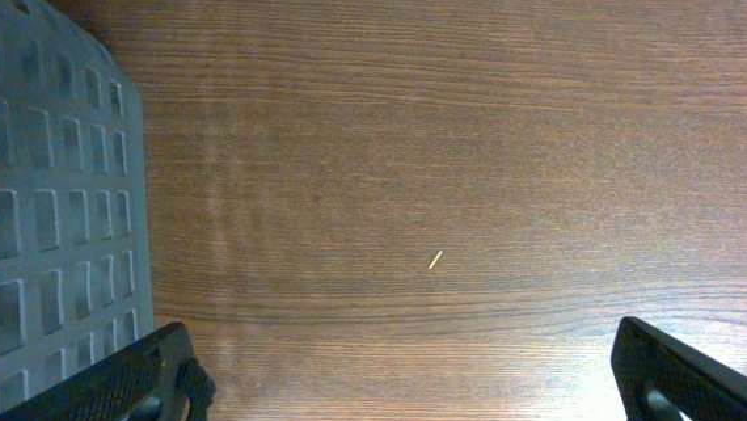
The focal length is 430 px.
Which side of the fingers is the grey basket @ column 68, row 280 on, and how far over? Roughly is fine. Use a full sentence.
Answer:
In the left-right direction, the grey basket @ column 68, row 280 is displaced from the claw by 17 cm to the left.
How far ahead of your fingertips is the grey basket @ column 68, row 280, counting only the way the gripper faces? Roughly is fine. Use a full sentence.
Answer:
The gripper's remaining advance to be level with the grey basket @ column 68, row 280 is 10 cm.
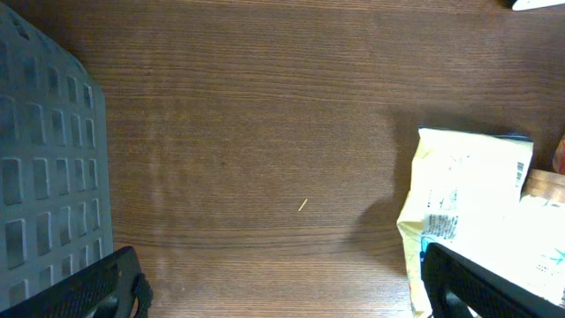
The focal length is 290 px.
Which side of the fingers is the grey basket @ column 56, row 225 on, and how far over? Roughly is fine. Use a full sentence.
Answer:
In the left-right direction, the grey basket @ column 56, row 225 is displaced from the claw by 17 cm to the left.
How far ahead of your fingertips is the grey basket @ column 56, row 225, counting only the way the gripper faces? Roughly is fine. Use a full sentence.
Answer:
The gripper's remaining advance to be level with the grey basket @ column 56, row 225 is 10 cm.
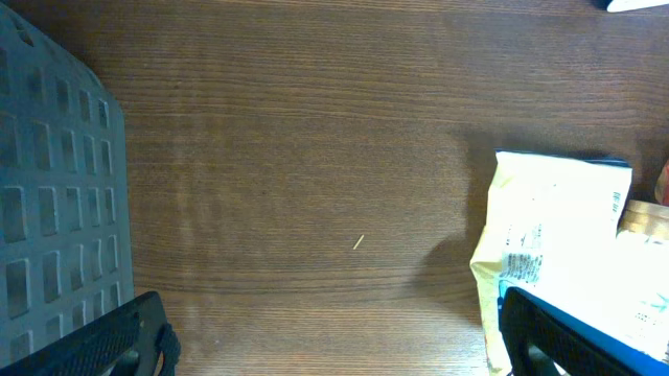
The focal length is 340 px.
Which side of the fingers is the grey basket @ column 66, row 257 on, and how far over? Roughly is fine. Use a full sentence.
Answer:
In the left-right direction, the grey basket @ column 66, row 257 is displaced from the claw by 17 cm to the left.
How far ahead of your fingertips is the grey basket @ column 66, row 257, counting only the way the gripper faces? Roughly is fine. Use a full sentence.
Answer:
The gripper's remaining advance to be level with the grey basket @ column 66, row 257 is 10 cm.
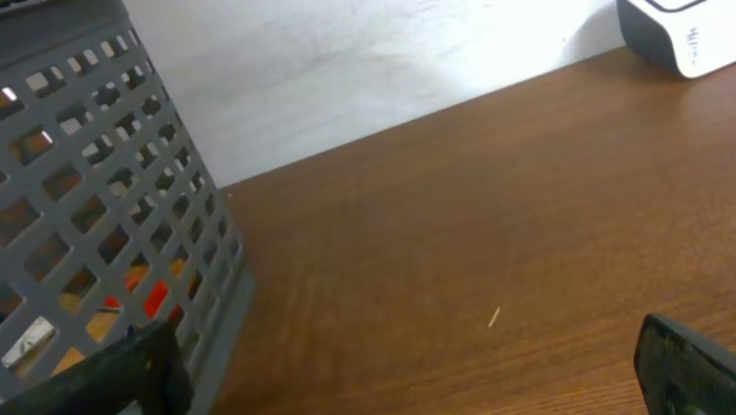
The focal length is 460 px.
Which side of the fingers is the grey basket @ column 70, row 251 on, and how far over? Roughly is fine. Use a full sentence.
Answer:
In the left-right direction, the grey basket @ column 70, row 251 is displaced from the claw by 18 cm to the left.
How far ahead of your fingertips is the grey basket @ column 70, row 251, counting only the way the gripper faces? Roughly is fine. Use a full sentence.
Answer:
The gripper's remaining advance to be level with the grey basket @ column 70, row 251 is 13 cm.
